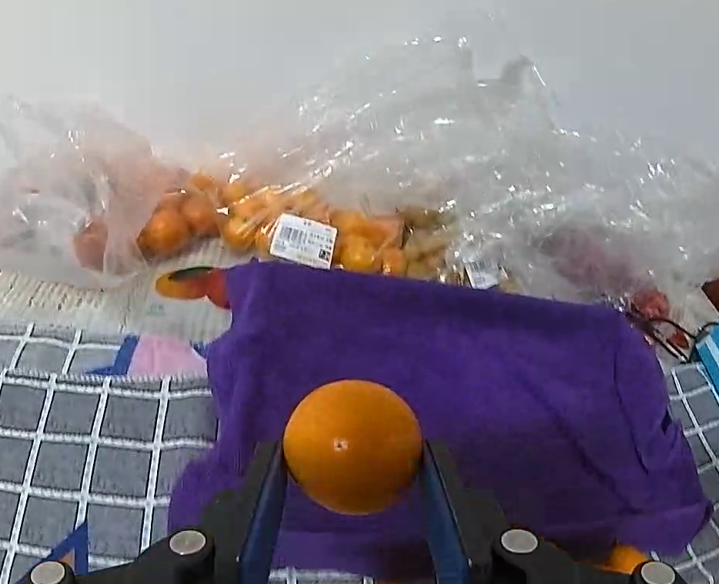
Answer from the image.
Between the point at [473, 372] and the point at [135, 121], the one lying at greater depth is the point at [135, 121].
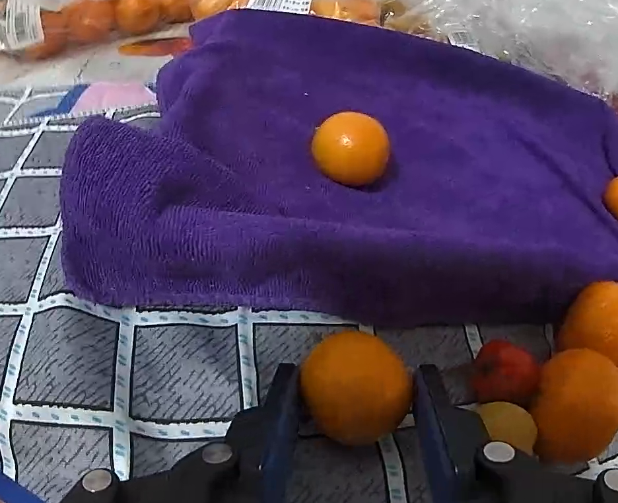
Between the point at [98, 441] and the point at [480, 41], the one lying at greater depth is the point at [480, 41].
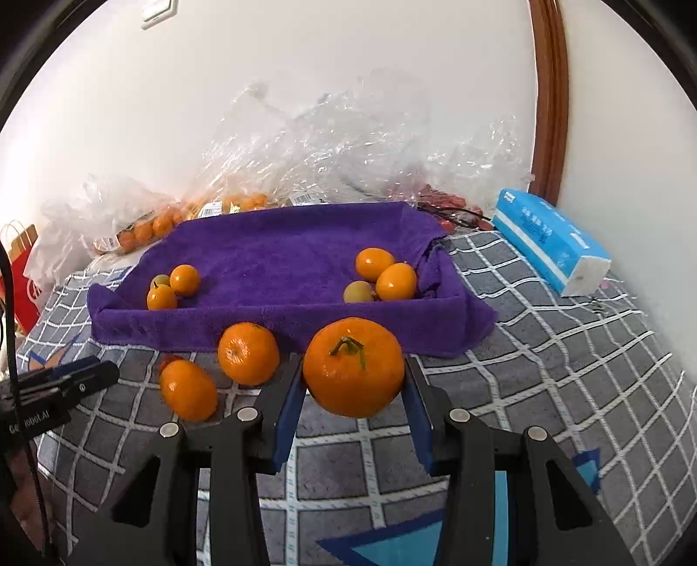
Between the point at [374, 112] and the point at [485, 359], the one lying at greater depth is the point at [374, 112].
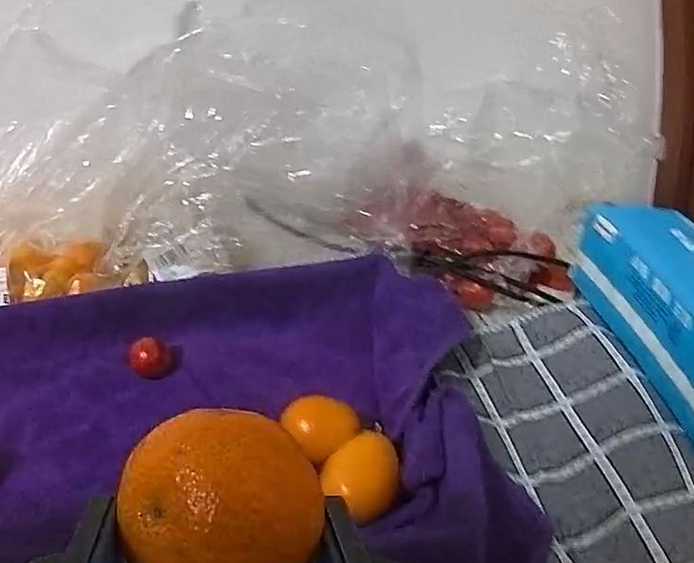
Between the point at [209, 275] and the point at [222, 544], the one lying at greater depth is the point at [209, 275].
